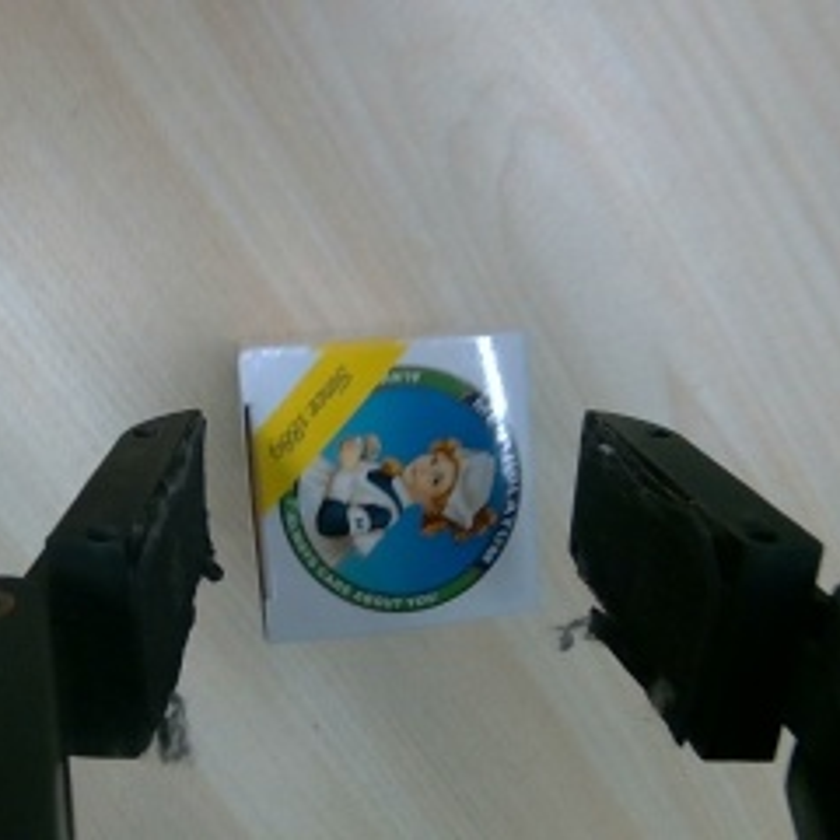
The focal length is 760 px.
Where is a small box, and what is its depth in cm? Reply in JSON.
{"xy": [390, 425], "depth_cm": 11.4}
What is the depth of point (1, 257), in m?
0.165
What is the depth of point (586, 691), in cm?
19.6
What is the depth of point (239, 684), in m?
0.185
